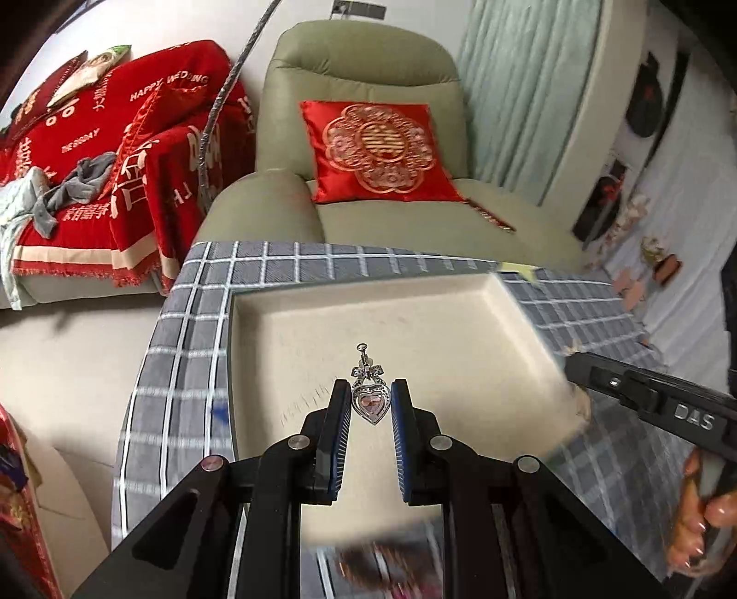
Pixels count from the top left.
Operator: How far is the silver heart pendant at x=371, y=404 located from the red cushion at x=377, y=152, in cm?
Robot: 71.0 cm
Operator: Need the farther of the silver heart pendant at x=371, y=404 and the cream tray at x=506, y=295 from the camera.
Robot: the cream tray
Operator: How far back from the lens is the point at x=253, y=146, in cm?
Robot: 101.5 cm
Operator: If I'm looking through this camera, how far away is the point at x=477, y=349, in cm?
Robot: 27.5 cm
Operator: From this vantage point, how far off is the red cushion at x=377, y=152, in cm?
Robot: 66.1 cm
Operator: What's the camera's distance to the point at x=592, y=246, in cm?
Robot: 150.0 cm
